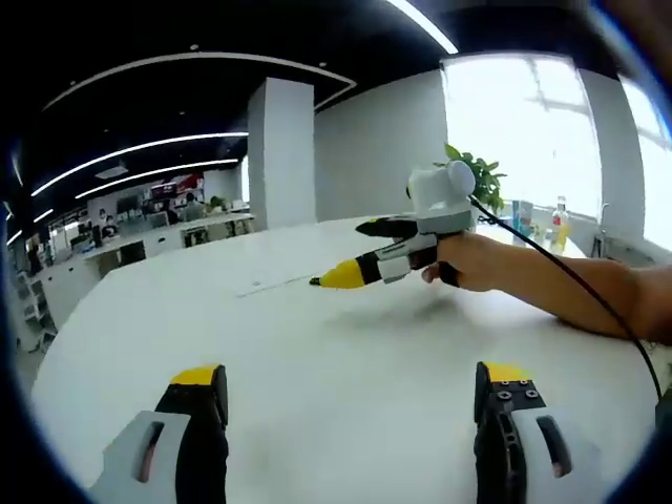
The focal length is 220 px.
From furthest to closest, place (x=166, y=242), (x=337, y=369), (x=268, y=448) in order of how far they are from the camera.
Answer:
(x=166, y=242)
(x=337, y=369)
(x=268, y=448)

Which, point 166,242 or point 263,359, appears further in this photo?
point 166,242

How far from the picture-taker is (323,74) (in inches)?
81.57

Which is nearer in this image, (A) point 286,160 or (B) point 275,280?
(B) point 275,280

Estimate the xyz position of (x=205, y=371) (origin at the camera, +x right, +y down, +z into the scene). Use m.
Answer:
(-0.071, 0.053, 0.085)

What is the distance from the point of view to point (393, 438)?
0.109 meters

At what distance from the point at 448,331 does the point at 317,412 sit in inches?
6.32

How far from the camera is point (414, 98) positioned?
2.059 m

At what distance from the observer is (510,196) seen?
1715mm

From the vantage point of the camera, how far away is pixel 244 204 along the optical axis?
14.880 feet

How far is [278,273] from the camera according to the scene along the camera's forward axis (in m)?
0.408

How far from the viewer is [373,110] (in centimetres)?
252.9

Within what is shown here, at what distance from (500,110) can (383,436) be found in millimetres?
2695

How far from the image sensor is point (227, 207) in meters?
4.375

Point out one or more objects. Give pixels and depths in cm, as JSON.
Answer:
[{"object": "white pillar", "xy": [281, 152], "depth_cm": 236.1}, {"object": "green plant", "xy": [477, 168], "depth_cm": 73.3}]

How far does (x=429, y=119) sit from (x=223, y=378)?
280.6cm

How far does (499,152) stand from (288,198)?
249.0cm

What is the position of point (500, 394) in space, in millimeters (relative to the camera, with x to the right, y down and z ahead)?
(63, 53, 63)
